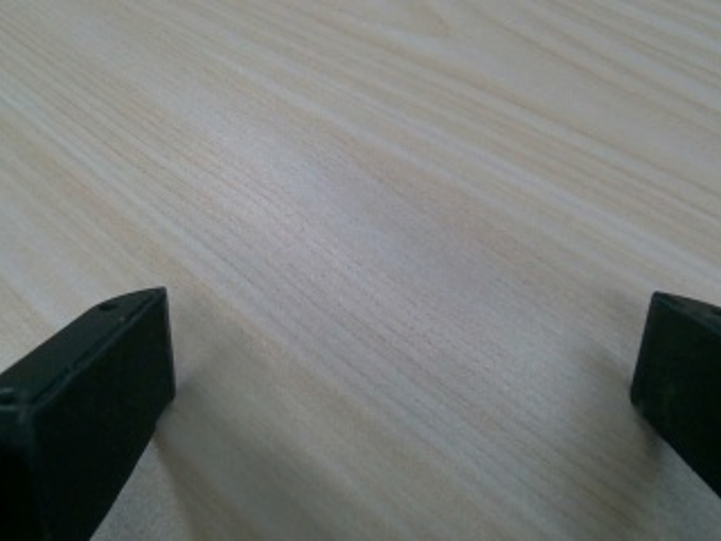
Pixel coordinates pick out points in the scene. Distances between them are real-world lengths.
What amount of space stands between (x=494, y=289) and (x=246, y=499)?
0.07 metres

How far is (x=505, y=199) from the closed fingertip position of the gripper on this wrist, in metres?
0.04

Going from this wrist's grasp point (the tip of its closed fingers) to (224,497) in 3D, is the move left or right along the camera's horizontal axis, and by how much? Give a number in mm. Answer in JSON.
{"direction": "left", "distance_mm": 32}

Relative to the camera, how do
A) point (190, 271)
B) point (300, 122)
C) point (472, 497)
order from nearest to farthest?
1. point (472, 497)
2. point (190, 271)
3. point (300, 122)

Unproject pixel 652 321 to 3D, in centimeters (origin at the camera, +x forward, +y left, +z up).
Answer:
(8.0, -4.7, -0.8)

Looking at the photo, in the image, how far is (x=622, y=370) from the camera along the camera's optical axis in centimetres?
10.0

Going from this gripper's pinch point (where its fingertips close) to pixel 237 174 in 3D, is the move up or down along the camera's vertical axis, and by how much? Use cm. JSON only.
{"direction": "up", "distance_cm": 3.0}

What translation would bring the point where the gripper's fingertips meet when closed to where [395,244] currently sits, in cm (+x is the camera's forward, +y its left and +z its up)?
(0.1, -0.1, 1.2)

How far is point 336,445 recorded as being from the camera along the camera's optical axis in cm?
9.3

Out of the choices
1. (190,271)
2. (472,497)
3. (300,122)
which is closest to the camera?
(472,497)

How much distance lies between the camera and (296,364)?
0.329 feet

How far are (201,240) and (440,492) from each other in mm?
74

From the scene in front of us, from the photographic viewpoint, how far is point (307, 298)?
10.7 centimetres

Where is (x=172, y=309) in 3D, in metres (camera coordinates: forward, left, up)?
(0.105, 0.041, -0.009)

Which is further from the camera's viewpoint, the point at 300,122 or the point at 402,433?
the point at 300,122

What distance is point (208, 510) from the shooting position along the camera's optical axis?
88 mm

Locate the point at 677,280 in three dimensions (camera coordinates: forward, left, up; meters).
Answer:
(0.110, -0.071, -0.002)

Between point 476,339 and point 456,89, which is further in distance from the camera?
point 456,89

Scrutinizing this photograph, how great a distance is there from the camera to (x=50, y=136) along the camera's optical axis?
128mm

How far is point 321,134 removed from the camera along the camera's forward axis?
129mm

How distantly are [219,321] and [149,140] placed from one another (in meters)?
0.06

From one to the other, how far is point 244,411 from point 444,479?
0.04m

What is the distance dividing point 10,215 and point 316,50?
0.303ft

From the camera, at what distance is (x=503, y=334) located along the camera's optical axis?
0.340ft

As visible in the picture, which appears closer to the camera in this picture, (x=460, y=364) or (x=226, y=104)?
(x=460, y=364)

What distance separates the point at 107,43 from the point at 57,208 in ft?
0.19

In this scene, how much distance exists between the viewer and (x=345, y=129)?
129mm
